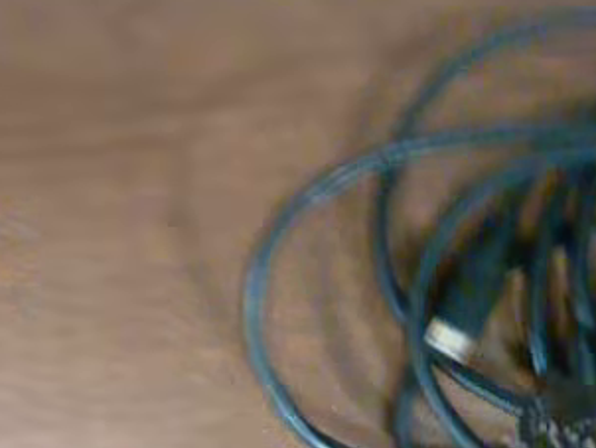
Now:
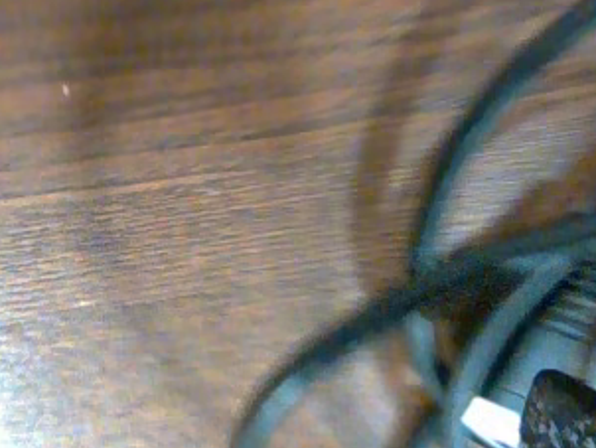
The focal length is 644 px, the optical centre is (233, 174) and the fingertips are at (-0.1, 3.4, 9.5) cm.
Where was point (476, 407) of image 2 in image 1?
[432, 327]
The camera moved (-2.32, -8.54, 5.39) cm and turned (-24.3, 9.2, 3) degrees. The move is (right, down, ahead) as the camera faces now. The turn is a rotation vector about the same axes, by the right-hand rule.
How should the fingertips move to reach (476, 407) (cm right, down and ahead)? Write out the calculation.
In image 1: (432, 327)
Lens distortion: small
With the camera's turn undone = (432, 327) rotated by (24.3, -9.2, -3) degrees = (321, 41)
Parallax in y = 41 - 407 = -366 px
Pixels from centre = 41 - 174 = -133 px
Depth = (focal length × move down - pixels from centre × move ahead) / parallax = (644 × (-8.54) - (-133) × 5.39) / (-366) = (-5499.76 - (-716.87)) / (-366) = -4782.89 / (-366) = 13.1 cm
Right of the camera = (x - centre x) × depth / focal length = (476 - 233) × 13.1 / 644 = 4.9 cm
Down from the camera = (y - centre y) × depth / focal length = (407 - 174) × 13.1 / 644 = 4.7 cm
Offset = (right, down, depth) - fingertips = (4.9, 4.7, 13.1) - (-0.1, 3.4, 9.5) = (5.0, 1.3, 3.6) cm
Between the fingers? no
